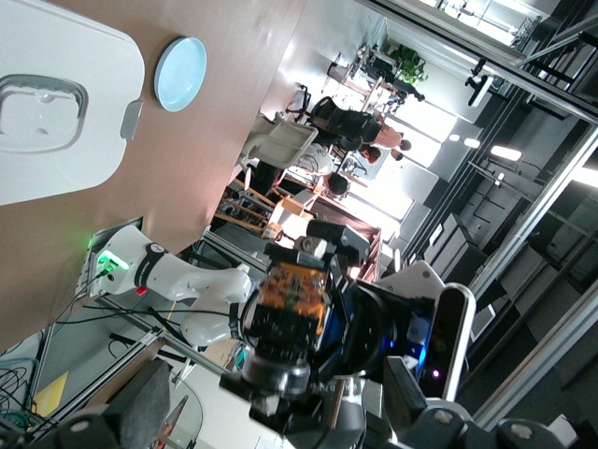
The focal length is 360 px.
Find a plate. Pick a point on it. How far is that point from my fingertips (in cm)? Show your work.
Where the fingertips would meet: at (279, 365), depth ≈ 16.4 cm
Plate: at (183, 60), depth ≈ 87.4 cm
Forward = object depth − fingertip depth = 87.4 − 16.4 = 71.0 cm
Right of the fingertips ≈ -27.7 cm
Down from the fingertips ≈ -47.1 cm
Straight-line distance = √(forward² + right² + down²) = √(71.0² + (-27.7)² + (-47.1)²) = 89.6 cm
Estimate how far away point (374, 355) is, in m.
0.269
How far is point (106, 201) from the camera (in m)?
0.911
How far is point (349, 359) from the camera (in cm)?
27.5
